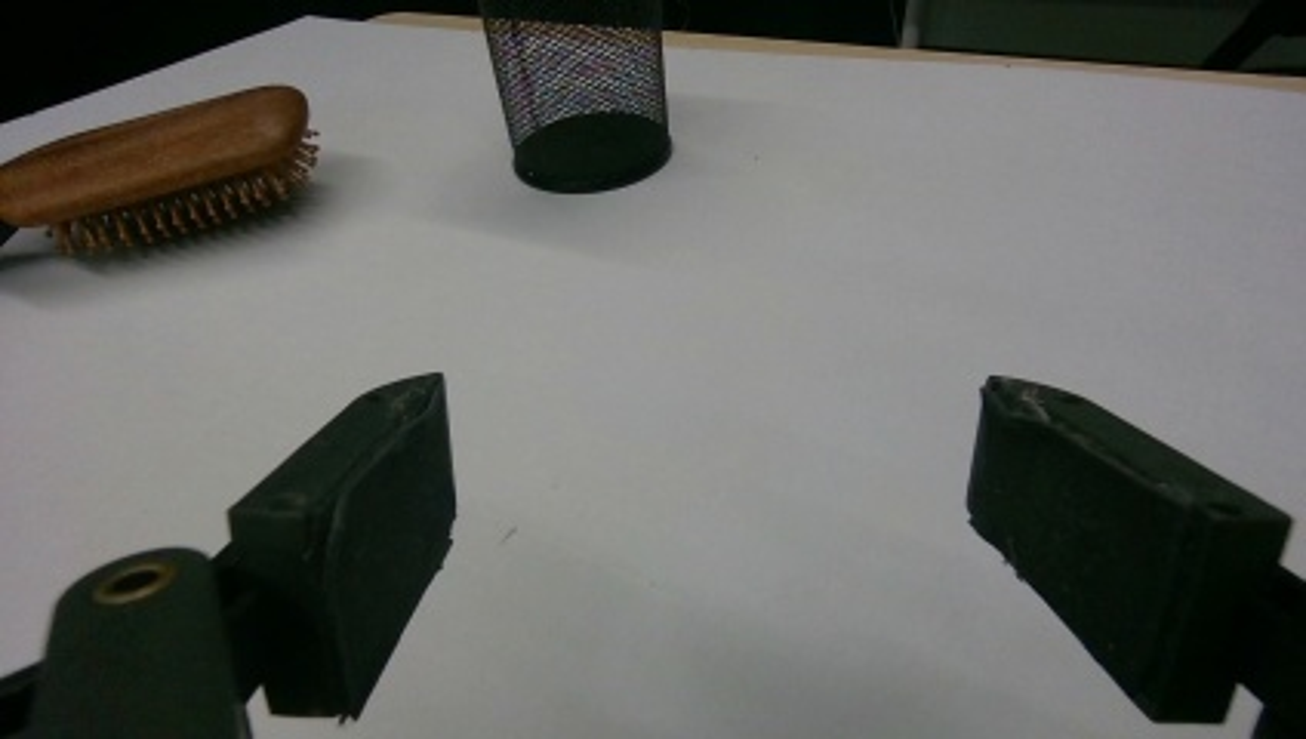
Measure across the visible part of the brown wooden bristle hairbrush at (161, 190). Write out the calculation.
Physical size ≈ 5.4 cm
Edges: (143, 119), (173, 235)
Apparent size = √((173 − 143)² + (235 − 119)²) = 120 px
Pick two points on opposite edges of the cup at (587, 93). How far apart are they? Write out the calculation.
Physical size ≈ 7.4 cm
Edges: (503, 99), (662, 88)
Apparent size = √((662 − 503)² + (99 − 88)²) = 159 px
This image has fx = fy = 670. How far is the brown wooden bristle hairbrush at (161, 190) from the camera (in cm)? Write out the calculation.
Depth = focal length × physical size ÷ apparent size = 670 × 5.4 ÷ 120 = 30.2 cm
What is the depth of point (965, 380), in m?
0.209
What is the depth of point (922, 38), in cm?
155.8
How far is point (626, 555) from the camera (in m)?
0.174
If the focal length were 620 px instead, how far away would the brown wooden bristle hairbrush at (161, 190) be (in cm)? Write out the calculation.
Depth = focal length × physical size ÷ apparent size = 620 × 5.4 ÷ 120 = 27.9 cm
